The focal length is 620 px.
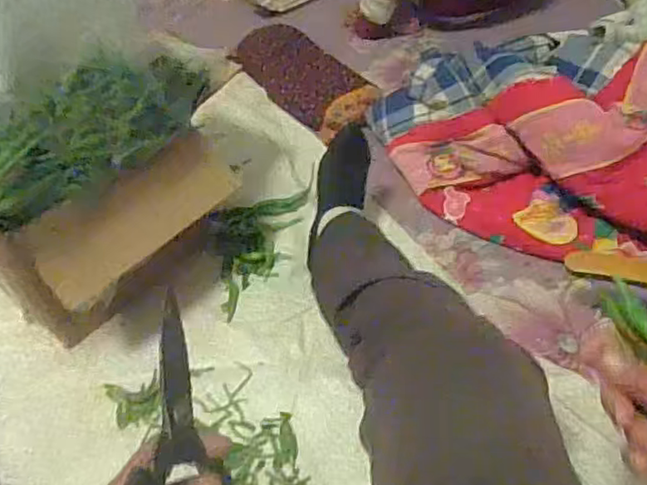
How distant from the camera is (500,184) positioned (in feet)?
2.686

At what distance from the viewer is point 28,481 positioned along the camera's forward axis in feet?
2.073

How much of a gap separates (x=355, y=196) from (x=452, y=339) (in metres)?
0.345

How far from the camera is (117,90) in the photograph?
0.627m

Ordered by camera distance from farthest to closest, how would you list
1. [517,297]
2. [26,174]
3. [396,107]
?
1. [396,107]
2. [517,297]
3. [26,174]

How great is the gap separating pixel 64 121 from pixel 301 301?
0.327m

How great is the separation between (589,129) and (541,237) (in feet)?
0.465

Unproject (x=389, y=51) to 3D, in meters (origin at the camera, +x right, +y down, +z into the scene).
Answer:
(0.126, -0.362, 1.148)

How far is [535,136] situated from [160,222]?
45.5cm

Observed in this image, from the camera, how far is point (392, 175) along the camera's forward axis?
0.857 metres

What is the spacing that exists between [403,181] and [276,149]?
0.701 ft

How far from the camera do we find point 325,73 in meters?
1.037

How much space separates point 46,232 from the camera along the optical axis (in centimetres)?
60.3

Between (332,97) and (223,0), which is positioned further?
(223,0)

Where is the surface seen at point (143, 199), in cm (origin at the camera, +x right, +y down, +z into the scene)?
(-18.8, -4.5, 64.5)

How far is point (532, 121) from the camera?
747mm

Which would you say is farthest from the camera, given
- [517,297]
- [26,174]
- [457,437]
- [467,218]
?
[467,218]

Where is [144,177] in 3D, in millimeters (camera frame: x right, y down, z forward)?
(-186, -68, 641)

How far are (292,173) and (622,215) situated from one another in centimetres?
43.8

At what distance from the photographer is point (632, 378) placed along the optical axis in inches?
13.37

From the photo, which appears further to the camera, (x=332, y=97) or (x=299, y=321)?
(x=332, y=97)

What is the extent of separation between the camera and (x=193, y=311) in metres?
0.737

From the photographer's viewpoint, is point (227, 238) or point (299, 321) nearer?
point (299, 321)
